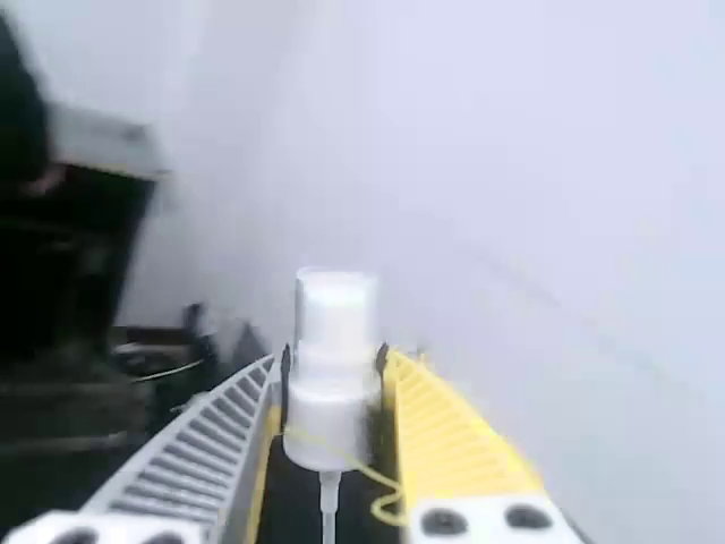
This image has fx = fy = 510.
How much is the distance from the surface at (x=329, y=62) to the surface at (x=207, y=151) in feet? No need to be exact.
2
Does the surface at (x=329, y=62) appear closer to the camera than the surface at (x=196, y=36) in this picture?
Yes.
Taking depth into account, what's the distance between the surface at (x=602, y=345) and the surface at (x=278, y=196) in feet? No need to be exact.
3
Say how far the surface at (x=239, y=62) is from the surface at (x=196, y=36). Measure in feet. No need to be exact.
1
From the camera's point of view, which is nearer: the surface at (x=602, y=345) or the surface at (x=420, y=224)?
surface at (x=602, y=345)
Quick one: depth of the surface at (x=239, y=62) in feet? No need to be exact.
6
